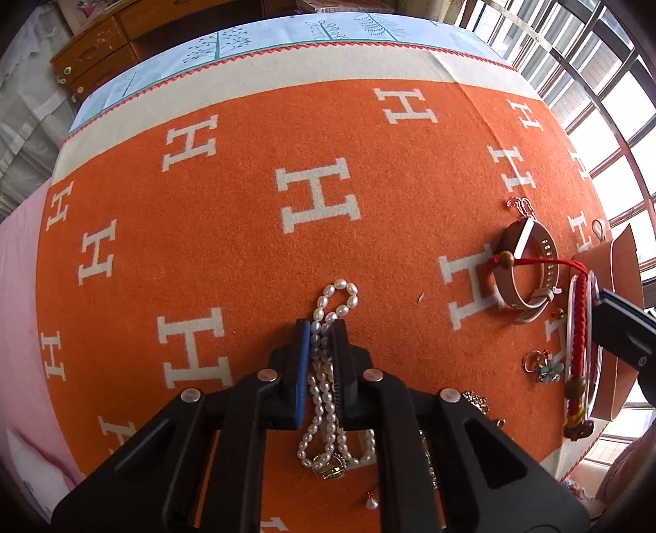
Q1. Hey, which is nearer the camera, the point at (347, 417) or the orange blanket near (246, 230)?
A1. point at (347, 417)

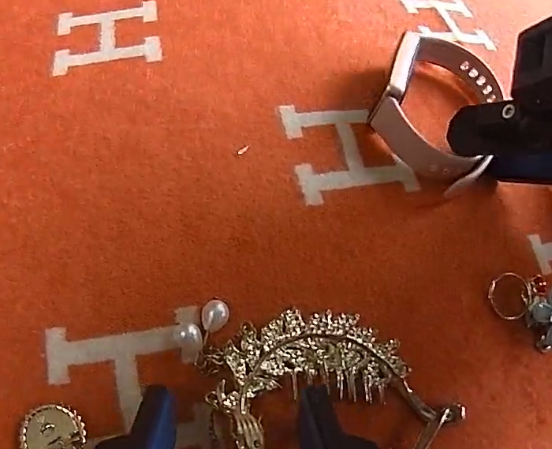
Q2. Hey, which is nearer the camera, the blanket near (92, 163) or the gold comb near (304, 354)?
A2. gold comb

